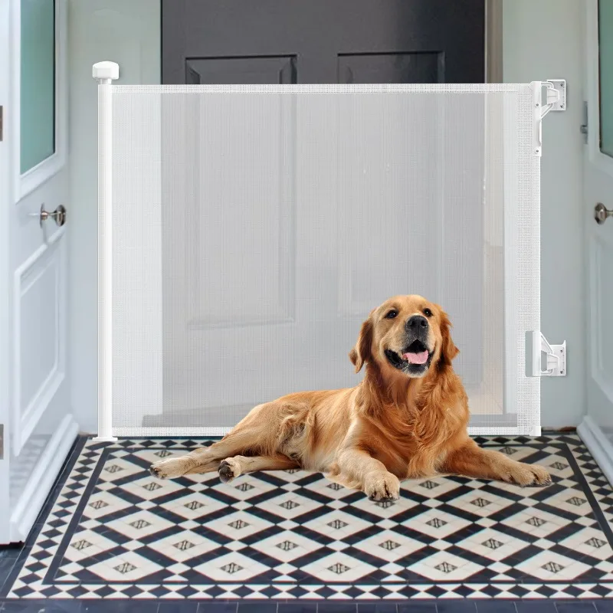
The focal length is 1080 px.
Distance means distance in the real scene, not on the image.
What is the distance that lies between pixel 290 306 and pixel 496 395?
0.56 meters

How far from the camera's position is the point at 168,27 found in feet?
10.1

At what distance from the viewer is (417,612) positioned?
213 centimetres

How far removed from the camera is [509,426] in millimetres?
2711

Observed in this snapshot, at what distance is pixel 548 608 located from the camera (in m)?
2.15

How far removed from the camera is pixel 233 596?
220 centimetres

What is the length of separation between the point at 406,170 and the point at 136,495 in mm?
1053

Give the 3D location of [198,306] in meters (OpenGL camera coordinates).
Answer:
(-0.26, 0.00, -2.66)

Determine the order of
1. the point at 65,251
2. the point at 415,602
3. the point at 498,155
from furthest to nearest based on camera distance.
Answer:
the point at 65,251 → the point at 498,155 → the point at 415,602

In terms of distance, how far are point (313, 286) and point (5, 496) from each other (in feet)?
2.85

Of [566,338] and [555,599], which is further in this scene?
[566,338]

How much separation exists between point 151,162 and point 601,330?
1341 mm

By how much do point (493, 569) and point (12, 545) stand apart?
3.54ft

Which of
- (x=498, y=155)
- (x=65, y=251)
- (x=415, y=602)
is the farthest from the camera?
(x=65, y=251)

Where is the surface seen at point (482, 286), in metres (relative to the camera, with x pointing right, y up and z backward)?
(0.43, 0.05, -2.64)

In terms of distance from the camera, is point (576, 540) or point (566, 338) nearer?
point (576, 540)

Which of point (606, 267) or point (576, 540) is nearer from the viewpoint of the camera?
point (576, 540)

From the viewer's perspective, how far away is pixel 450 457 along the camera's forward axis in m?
2.73

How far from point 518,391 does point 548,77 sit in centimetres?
96

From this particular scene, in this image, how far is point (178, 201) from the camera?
8.64 feet

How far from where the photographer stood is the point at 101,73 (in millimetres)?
2658

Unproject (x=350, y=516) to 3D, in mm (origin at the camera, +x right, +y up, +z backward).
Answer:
(105, -498, -2574)

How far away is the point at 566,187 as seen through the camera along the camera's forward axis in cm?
311
